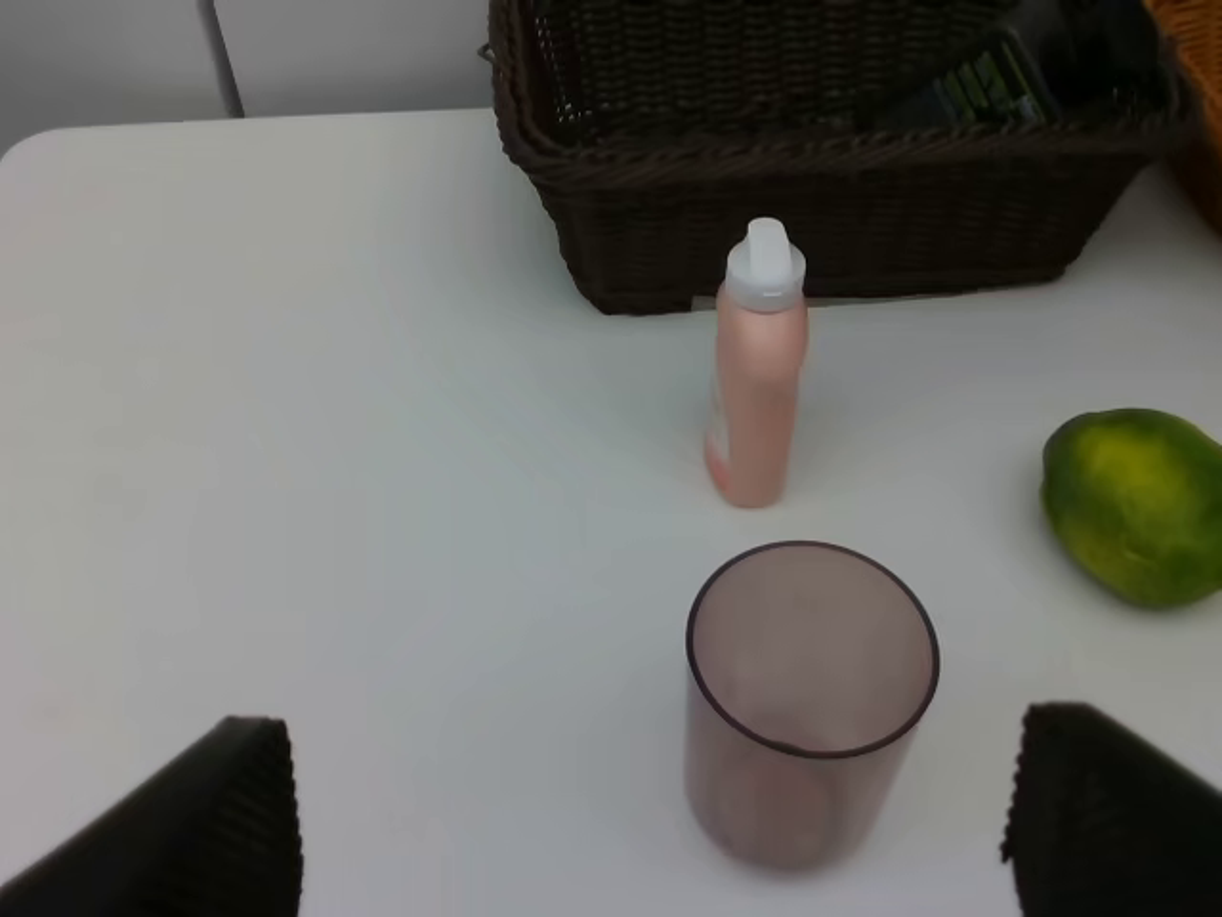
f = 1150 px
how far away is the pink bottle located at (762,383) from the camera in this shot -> 0.419 m
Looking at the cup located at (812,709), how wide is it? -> 0.062 m
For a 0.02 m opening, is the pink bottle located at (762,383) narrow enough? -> No
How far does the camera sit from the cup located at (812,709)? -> 0.389 m
